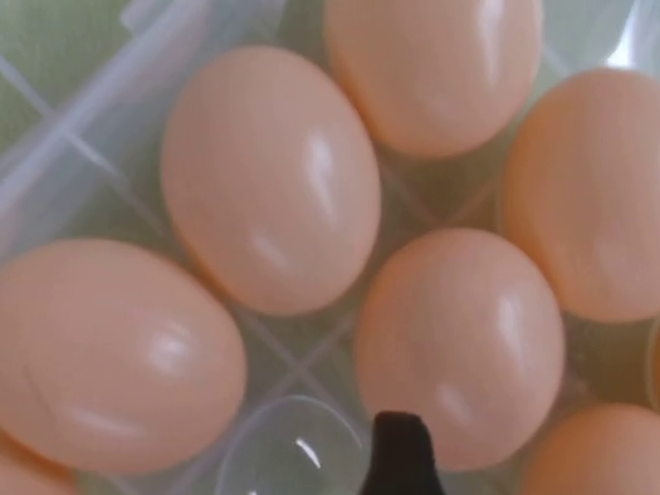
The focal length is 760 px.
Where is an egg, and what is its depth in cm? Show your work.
Location: (460, 347)
Edge pixels: (376, 279), (549, 411)
Apparent size = √((549 - 376)² + (411 - 279)²) = 218 px
True size ≈ 4.4 cm
Distance = focal length × true size / apparent size = 760 × 4.4 / 218 = 15.3 cm
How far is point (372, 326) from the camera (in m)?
0.156
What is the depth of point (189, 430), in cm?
14.8
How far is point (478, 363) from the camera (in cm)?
14.5
